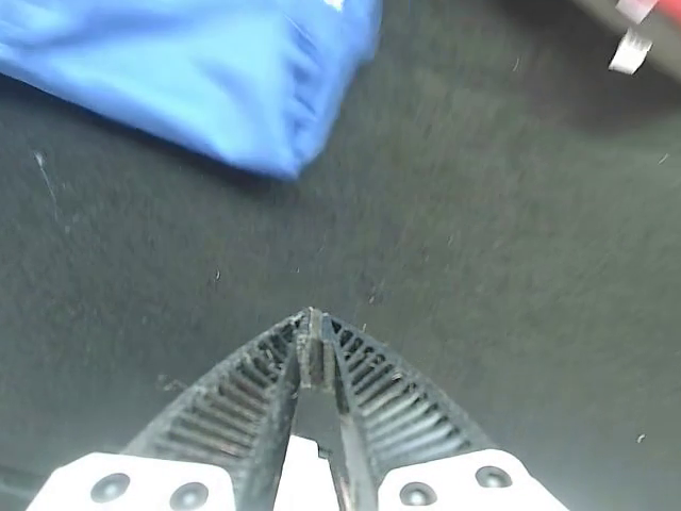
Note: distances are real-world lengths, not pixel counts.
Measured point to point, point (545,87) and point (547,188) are 5 cm apart.
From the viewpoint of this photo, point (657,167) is 27 cm away.
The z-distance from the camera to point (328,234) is 26 cm.
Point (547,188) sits 27 cm from the camera.
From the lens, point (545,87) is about 26 cm away.
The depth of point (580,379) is 28 cm.
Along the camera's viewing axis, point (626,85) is 27 cm out.
